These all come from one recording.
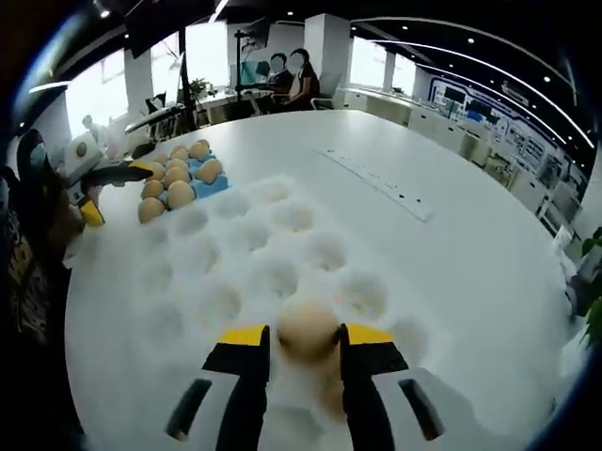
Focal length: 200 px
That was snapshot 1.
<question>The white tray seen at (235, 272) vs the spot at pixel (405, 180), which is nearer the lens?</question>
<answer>white tray seen at (235, 272)</answer>
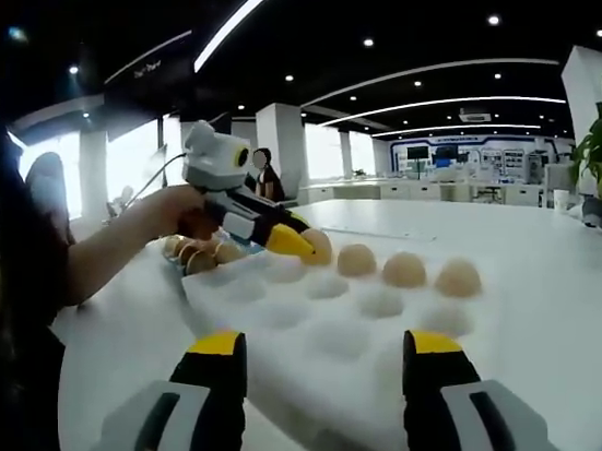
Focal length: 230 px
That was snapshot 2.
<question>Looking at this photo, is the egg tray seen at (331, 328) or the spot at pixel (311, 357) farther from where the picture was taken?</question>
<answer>egg tray seen at (331, 328)</answer>
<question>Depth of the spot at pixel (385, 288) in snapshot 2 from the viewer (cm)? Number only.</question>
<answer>18.2</answer>
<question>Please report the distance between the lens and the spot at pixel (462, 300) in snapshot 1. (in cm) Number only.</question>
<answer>16.5</answer>
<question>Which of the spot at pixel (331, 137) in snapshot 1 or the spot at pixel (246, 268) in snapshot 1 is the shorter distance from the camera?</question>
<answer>spot at pixel (246, 268) in snapshot 1</answer>
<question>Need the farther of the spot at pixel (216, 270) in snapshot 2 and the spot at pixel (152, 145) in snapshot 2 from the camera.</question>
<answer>spot at pixel (152, 145) in snapshot 2</answer>
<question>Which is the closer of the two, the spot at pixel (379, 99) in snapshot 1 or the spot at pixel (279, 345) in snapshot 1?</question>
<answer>spot at pixel (279, 345) in snapshot 1</answer>
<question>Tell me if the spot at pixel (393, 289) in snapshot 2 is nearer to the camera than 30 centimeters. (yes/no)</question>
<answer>Yes</answer>
